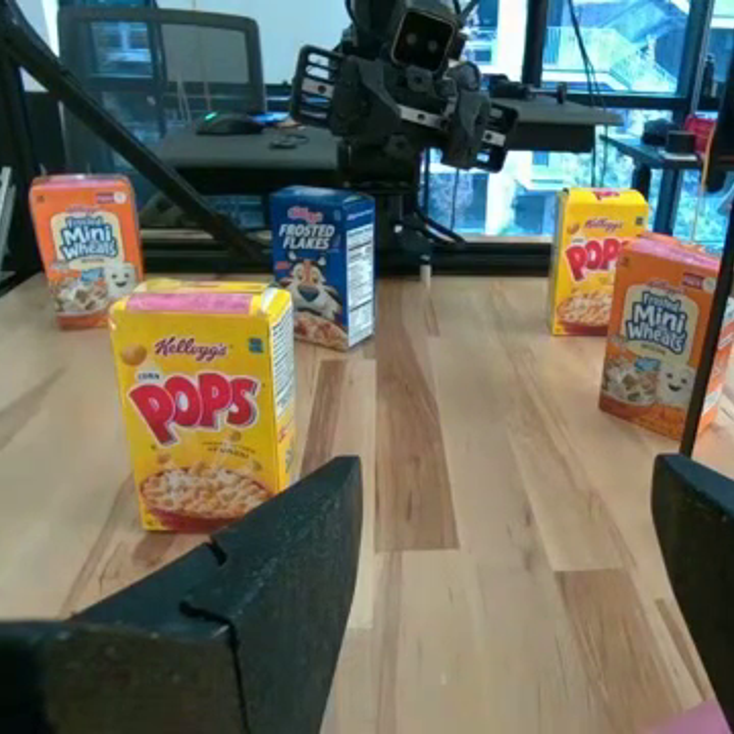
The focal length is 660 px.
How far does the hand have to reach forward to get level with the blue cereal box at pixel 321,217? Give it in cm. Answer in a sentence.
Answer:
Ignoring sideways offset, the blue cereal box at pixel 321,217 is ahead of the fingertips along the approach axis by 42.7 cm.
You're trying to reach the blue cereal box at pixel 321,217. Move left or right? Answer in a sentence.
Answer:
To line up with the blue cereal box at pixel 321,217, the gripper must shift left.
